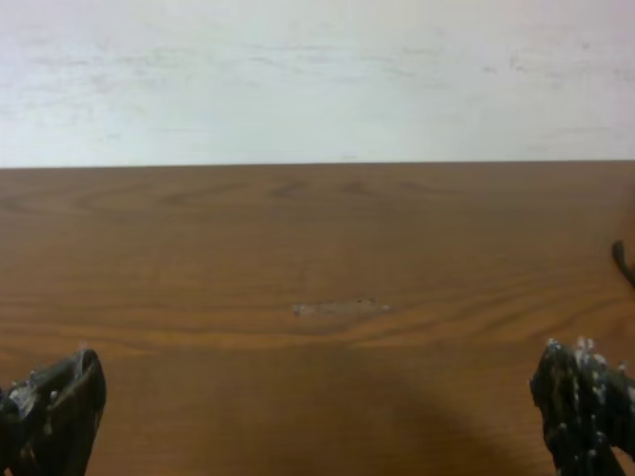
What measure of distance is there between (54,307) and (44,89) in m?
0.332

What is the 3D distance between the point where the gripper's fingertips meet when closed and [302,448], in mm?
187

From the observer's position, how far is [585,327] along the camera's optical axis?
0.350m

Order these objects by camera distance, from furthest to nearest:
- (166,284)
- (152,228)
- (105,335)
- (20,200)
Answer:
(20,200) > (152,228) > (166,284) > (105,335)

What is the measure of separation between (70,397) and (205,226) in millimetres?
398

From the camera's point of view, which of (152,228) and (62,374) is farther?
(152,228)

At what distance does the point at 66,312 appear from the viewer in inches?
13.79

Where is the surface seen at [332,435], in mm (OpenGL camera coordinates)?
(9, -122, -265)

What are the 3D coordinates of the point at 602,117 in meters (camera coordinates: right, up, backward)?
(0.404, 0.171, -0.608)

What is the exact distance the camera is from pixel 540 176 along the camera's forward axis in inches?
23.34

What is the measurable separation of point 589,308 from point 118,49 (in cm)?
57.9

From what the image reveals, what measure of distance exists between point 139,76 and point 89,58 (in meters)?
0.061

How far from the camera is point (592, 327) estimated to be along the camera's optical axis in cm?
35.0

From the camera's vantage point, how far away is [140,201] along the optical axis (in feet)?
1.685

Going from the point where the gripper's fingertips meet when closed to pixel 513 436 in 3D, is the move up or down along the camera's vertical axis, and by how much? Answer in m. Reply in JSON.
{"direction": "down", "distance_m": 0.089}

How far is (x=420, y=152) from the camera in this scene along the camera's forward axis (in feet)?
2.026

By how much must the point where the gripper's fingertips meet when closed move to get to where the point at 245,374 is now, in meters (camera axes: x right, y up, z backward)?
(-0.049, -0.062, -0.208)

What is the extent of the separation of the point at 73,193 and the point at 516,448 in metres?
0.533

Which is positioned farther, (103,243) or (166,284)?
(103,243)

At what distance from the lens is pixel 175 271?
15.74 inches

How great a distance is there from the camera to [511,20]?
534 millimetres

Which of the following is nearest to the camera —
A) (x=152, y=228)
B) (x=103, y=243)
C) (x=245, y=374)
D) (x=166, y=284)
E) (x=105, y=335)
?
(x=245, y=374)

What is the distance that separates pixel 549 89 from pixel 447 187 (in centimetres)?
20.0

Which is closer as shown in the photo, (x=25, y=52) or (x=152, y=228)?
(x=152, y=228)

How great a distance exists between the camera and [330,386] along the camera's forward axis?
29.6cm

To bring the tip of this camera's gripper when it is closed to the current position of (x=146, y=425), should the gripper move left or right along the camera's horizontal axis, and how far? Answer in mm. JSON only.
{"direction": "left", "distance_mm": 106}

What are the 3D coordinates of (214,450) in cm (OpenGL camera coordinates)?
(-6.1, -12.7, -25.5)
